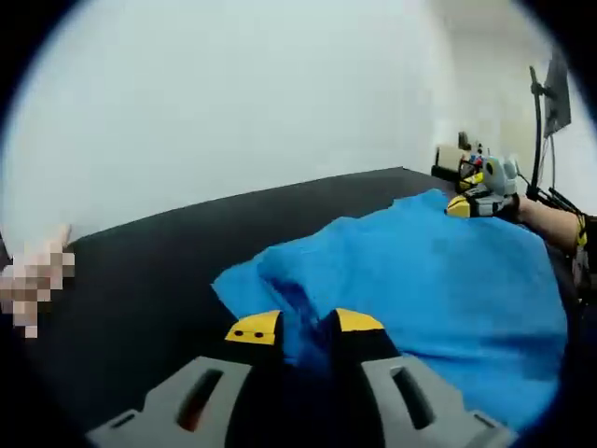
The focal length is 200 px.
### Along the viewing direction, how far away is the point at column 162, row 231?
About 0.211 m.

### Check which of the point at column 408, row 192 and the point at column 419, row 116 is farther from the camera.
The point at column 419, row 116.

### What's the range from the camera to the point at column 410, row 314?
About 0.107 m.

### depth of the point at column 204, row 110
About 0.255 m.

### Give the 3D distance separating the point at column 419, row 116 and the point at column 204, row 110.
About 0.872 m.

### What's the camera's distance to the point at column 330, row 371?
About 0.080 m.

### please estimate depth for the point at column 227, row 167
About 0.329 m.

